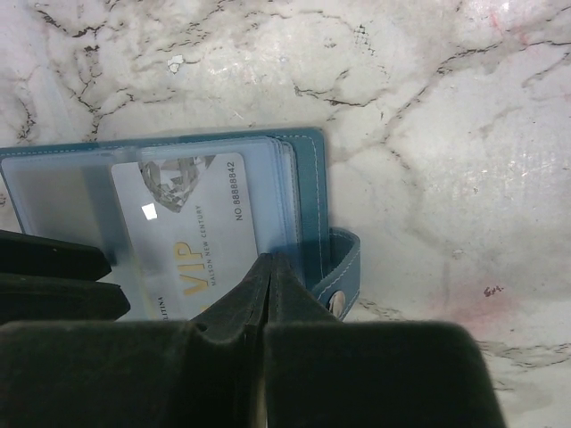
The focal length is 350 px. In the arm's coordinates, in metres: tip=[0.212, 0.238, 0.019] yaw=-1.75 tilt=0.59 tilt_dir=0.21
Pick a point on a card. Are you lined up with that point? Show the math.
Card: pixel (185, 205)
Where the gripper would land: (279, 253)
Offset right in the image ≈ -0.035 m
Offset up in the image ≈ 0.025 m
Image right, in the arm's axes = (cos(yaw), sin(yaw)) = (cos(-1.75), sin(-1.75)) = (-0.178, -0.984)
Image up, in the arm's axes = (-sin(yaw), cos(yaw)) = (0.984, -0.178)
Move = offset right * image right + offset up * image up = -0.035 * (-0.178, -0.984) + 0.025 * (0.984, -0.178) = (0.031, 0.030) m
Target = tip + move = (0.212, 0.238) + (0.031, 0.030) = (0.243, 0.268) m
Distance to move = sqrt(0.031^2 + 0.030^2) = 0.043 m
Lined up (within 0.02 m)? 0.043 >= 0.02, so no
